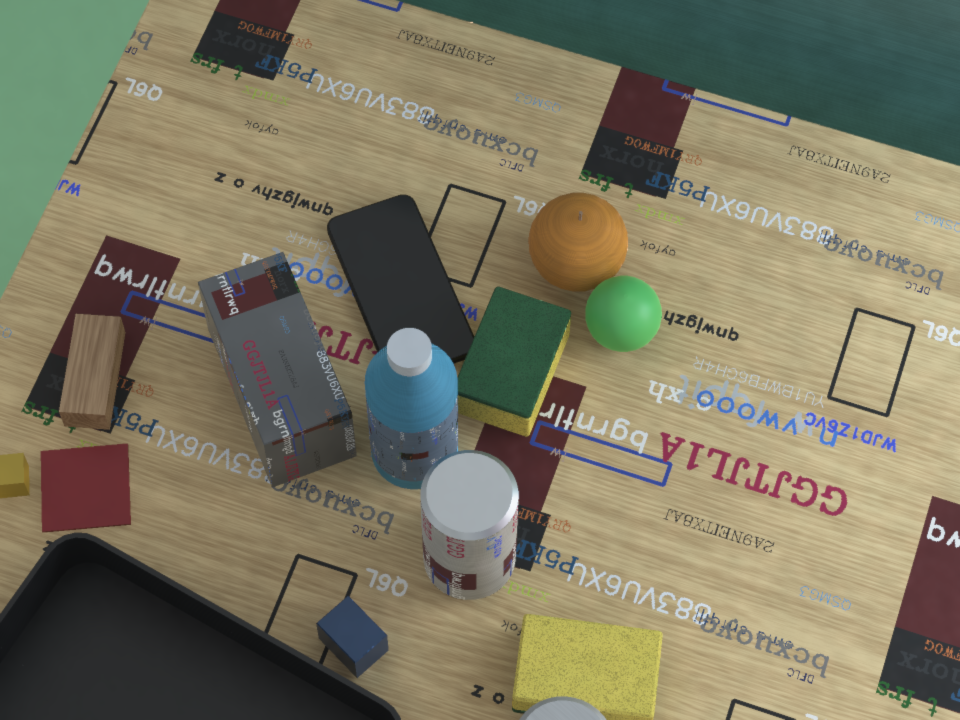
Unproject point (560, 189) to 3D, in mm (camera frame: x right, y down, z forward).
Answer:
(62, -132, 1803)

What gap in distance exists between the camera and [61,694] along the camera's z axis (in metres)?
1.619

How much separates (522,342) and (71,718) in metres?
0.419

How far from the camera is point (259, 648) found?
161.7cm

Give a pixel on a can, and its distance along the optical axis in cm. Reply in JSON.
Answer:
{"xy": [469, 524], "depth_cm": 154.8}

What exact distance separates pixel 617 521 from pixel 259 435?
0.267 metres

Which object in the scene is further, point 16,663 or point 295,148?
point 295,148

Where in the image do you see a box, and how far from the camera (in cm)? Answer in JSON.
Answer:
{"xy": [278, 369], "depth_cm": 164.8}

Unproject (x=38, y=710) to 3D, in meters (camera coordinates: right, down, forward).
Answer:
(-0.306, 0.243, 1.614)

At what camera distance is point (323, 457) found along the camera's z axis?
168.1 cm

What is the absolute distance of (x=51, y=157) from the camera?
2.647 m

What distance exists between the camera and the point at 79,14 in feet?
8.968

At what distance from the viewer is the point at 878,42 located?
1830 mm

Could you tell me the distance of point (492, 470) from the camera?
156.6 cm

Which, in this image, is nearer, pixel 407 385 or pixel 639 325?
pixel 407 385

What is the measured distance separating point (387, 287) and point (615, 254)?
0.575 ft

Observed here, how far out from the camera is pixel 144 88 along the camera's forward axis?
1.843 m

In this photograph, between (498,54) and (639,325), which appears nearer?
(639,325)

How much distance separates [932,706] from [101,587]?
0.591 meters
